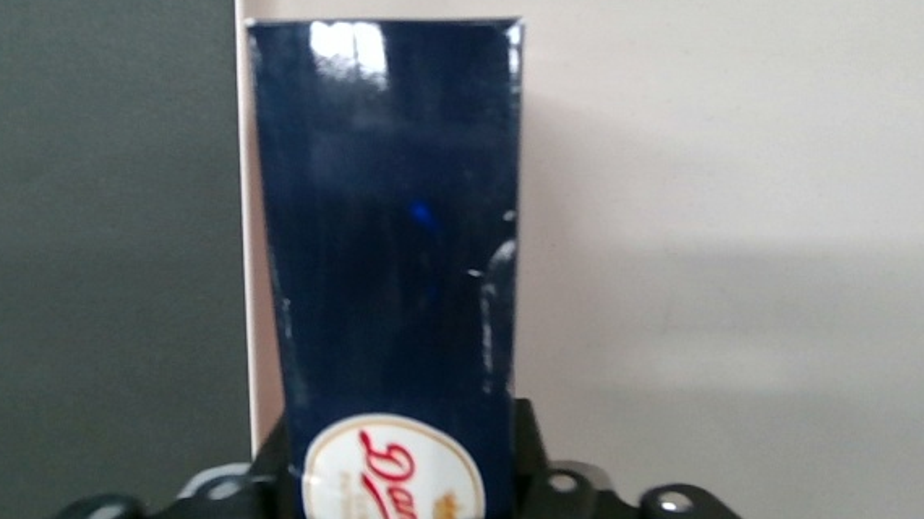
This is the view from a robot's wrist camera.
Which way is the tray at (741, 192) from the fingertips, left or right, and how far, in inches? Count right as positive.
4.3
